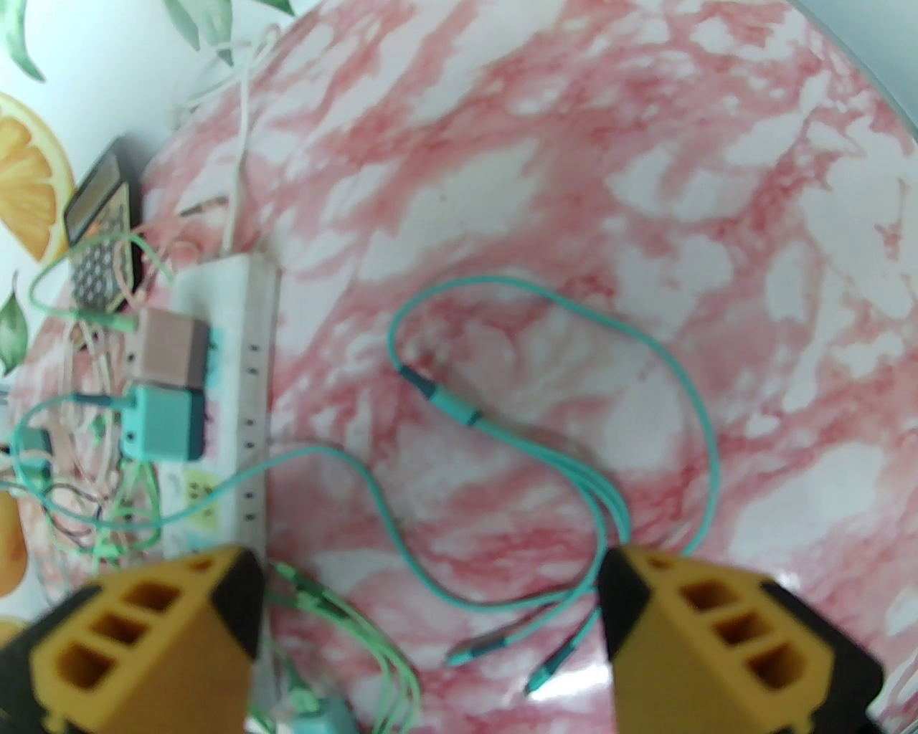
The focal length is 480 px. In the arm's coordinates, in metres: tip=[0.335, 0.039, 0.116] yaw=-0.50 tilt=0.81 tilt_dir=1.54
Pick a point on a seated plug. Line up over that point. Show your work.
Seated plug: pixel (161, 421)
Spot straight below the gripper: (553, 515)
Gap right in the picture ≈ -0.185 m
Gap up in the picture ≈ 0.040 m
Picture right, in the arm's axes = (cos(yaw), sin(yaw)) = (cos(-0.50), sin(-0.50)) = (0.878, -0.479)
Picture up, in the arm's axes = (-sin(yaw), cos(yaw)) = (0.479, 0.878)
Move = gap right × picture right + gap up × picture up = -0.185 × (0.878, -0.479) + 0.040 × (0.479, 0.878) = (-0.143, 0.124) m
Goal = tip + move = (0.335, 0.039) + (-0.143, 0.124) = (0.192, 0.163) m
Length of the move = √((-0.143)² + 0.124²) = 0.189 m
Lined up to begin with (within 0.02 m)? 0.189 ≥ 0.02, so no
